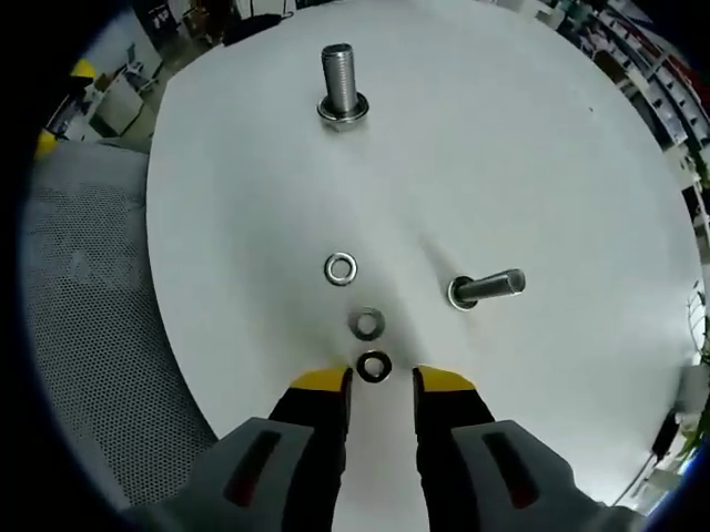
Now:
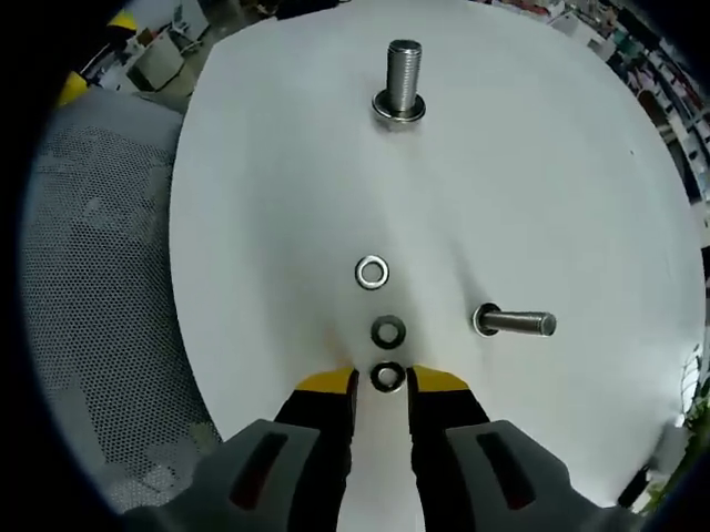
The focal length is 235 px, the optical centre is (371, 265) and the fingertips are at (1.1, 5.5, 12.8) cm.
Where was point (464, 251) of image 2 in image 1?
[428, 230]
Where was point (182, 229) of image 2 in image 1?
[162, 260]
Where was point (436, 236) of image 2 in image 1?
[398, 222]
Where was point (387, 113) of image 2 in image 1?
[332, 116]
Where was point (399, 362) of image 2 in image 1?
[383, 351]
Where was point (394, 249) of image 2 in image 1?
[359, 243]
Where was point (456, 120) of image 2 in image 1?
[402, 110]
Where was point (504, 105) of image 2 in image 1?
[450, 87]
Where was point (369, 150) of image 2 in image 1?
[321, 153]
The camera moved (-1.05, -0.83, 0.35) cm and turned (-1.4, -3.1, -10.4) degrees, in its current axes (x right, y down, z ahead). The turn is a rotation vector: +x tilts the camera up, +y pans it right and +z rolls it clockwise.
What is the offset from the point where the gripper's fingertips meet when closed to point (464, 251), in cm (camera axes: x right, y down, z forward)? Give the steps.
Same point in image 1: (428, 230)
Lens distortion: too large to triangulate
Estimated depth ≈ 13.3 cm
Right of the camera ≈ 5.6 cm
Down from the camera ≈ -0.9 cm
From the fingertips = (right, down, depth) − fingertips = (5.6, -0.9, 13.3) − (1.1, 5.5, 12.8) = (4.5, -6.4, 0.5) cm
Would closing now pinch that exact spot? no
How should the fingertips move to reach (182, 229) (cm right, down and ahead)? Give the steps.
Same point in image 1: (162, 260)
Lens distortion: too large to triangulate
Estimated depth ≈ 14.2 cm
Right of the camera ≈ -15.2 cm
Down from the camera ≈ -2.9 cm
From the fingertips = (right, down, depth) − fingertips = (-15.2, -2.9, 14.2) − (1.1, 5.5, 12.8) = (-16.3, -8.4, 1.4) cm
Would closing now pinch that exact spot? no
